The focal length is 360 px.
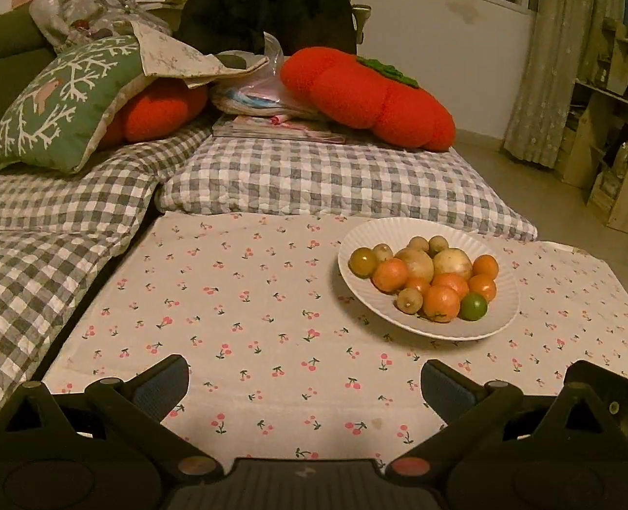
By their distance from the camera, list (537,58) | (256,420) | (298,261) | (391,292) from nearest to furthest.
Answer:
(256,420), (391,292), (298,261), (537,58)

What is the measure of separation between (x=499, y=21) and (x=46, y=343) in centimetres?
271.8

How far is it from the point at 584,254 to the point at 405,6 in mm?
2099

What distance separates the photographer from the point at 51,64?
51.8cm

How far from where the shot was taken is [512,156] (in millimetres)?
2275

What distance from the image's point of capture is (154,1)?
3.492ft

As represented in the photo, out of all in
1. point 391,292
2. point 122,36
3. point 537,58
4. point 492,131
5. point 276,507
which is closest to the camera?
point 276,507

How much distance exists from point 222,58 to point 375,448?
946 mm

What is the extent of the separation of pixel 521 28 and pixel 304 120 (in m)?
2.198

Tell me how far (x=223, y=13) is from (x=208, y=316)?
45.69 inches

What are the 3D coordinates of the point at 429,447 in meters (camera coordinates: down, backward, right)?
(0.038, -0.062, 0.023)

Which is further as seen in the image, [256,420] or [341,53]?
[341,53]

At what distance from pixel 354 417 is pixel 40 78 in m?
0.760

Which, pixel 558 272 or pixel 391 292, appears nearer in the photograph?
pixel 391 292

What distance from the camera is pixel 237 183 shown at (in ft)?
1.711

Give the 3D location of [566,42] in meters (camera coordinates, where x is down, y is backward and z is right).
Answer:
(-1.375, -1.584, 1.603)

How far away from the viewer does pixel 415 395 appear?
302mm

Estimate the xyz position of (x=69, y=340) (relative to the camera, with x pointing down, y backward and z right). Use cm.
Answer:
(8.8, -31.7, -26.1)

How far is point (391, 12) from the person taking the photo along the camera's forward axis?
1.933 meters

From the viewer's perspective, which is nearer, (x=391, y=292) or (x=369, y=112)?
(x=391, y=292)

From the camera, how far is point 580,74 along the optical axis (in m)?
1.759

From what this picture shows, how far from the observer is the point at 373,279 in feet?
1.250

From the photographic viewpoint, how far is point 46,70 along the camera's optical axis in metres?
0.493
